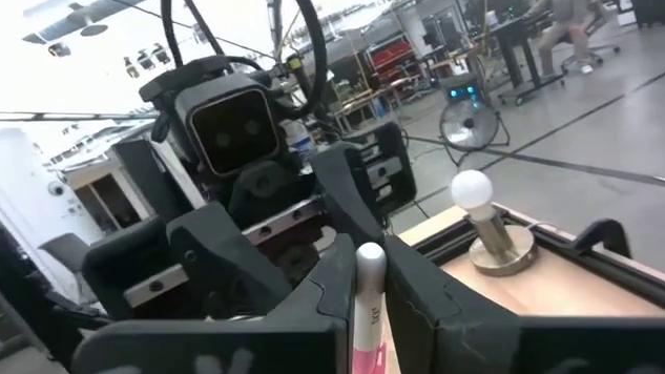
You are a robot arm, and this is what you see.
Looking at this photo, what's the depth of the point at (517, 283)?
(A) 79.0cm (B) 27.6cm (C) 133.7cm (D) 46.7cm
D
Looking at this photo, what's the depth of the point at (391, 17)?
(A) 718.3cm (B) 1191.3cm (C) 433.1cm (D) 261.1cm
C
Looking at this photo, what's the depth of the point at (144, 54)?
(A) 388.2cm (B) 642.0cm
A
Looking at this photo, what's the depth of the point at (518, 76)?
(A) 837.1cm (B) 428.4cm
B
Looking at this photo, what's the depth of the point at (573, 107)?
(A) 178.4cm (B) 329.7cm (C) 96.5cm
B
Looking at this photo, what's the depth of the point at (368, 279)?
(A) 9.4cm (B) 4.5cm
A
